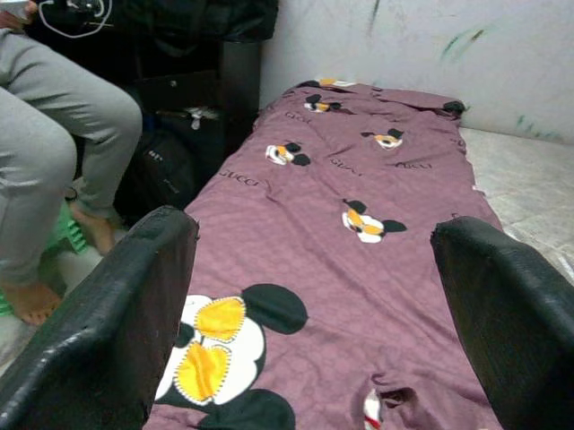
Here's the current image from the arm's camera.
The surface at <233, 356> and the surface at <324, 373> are 11.0cm apart.
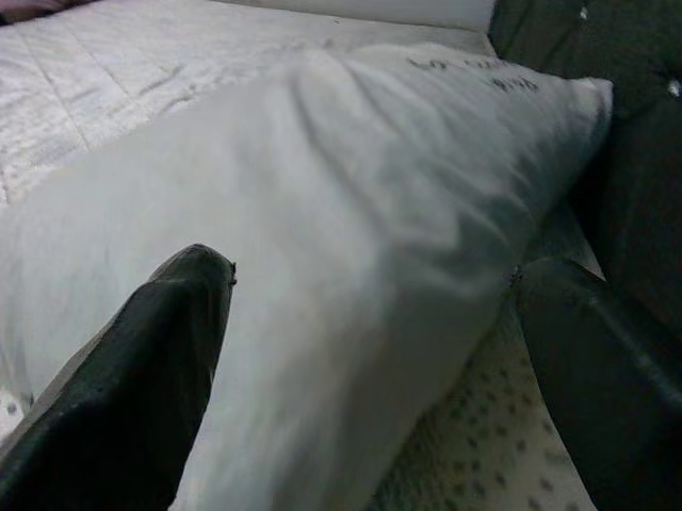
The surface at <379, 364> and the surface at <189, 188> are 13.2cm apart.
